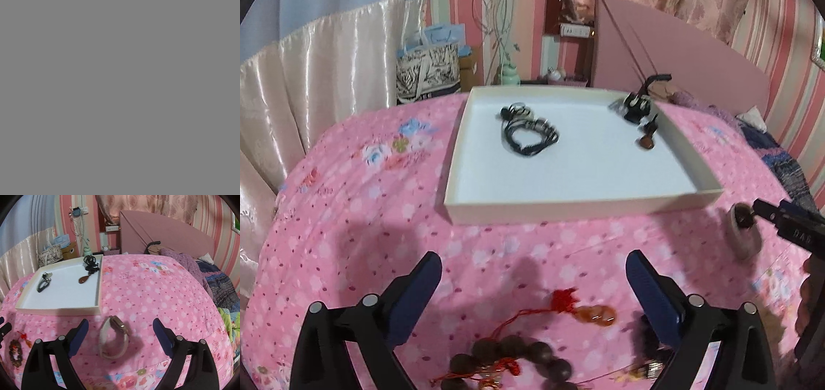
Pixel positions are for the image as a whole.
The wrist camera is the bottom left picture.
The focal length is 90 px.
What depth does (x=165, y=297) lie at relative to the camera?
8.65 inches

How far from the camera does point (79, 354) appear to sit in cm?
13.4

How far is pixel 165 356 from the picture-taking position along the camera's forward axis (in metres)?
0.127

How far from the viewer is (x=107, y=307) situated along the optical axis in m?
0.211

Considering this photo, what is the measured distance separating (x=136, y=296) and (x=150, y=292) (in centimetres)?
4.0

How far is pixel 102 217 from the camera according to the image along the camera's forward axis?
75.8 cm

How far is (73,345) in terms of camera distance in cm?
6.6

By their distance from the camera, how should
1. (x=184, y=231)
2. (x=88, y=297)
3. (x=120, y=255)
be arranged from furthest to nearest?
(x=184, y=231)
(x=120, y=255)
(x=88, y=297)

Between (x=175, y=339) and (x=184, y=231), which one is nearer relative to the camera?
(x=175, y=339)

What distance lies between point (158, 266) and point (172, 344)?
12.63 inches

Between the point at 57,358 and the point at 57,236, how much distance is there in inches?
49.06

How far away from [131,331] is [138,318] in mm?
31

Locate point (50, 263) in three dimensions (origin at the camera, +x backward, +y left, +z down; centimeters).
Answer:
(-61.0, 61.4, -26.1)

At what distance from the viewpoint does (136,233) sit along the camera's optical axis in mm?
845

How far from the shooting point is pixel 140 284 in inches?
9.90

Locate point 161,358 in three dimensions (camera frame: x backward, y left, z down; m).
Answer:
(-0.125, -0.076, 0.120)

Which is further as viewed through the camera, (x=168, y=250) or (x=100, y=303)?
(x=168, y=250)

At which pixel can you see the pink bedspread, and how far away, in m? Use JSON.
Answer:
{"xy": [150, 292], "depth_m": 0.231}
